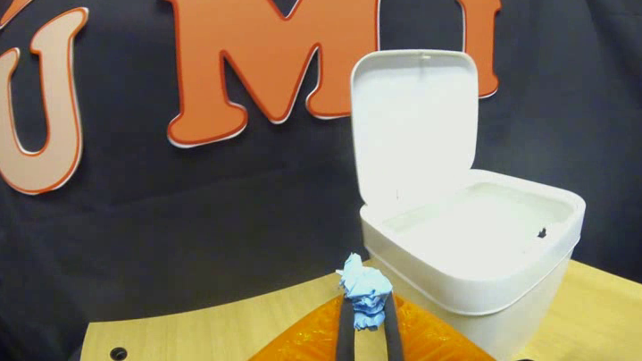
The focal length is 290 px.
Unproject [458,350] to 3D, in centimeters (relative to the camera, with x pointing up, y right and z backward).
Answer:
(-6.9, 4.5, -7.5)

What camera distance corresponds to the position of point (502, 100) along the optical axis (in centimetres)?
51.3

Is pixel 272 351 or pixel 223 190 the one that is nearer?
pixel 272 351

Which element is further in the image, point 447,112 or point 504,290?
point 447,112

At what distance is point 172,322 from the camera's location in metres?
0.469

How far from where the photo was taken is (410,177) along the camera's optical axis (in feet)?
1.086

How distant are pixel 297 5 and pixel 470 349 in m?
0.459

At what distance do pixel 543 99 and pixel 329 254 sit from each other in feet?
2.153

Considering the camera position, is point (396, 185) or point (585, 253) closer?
point (396, 185)

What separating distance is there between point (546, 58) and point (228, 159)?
77.7cm

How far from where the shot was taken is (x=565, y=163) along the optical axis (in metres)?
0.564

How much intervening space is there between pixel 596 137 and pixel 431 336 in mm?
887

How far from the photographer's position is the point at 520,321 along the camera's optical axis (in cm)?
19.6

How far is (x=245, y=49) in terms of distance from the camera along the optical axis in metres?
0.348

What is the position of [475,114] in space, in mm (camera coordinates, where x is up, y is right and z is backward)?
(100, 203, -331)

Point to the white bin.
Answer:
(475, 266)

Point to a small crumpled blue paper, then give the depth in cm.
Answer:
(364, 286), 13.2 cm

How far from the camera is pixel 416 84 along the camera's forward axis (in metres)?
0.292

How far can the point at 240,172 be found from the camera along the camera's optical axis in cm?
41.4
